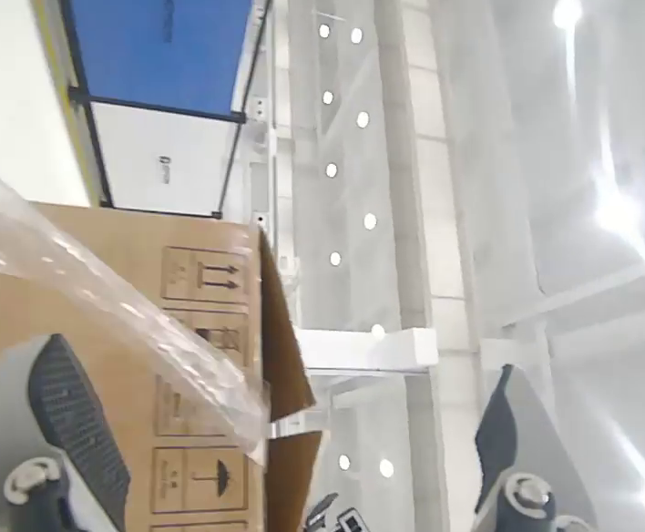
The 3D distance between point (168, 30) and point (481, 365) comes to 15.9 feet.
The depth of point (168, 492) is 0.6 feet.
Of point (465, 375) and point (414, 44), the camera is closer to point (465, 375).
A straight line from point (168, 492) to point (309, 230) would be 23.8 feet long.
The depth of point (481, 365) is 18.1 feet.
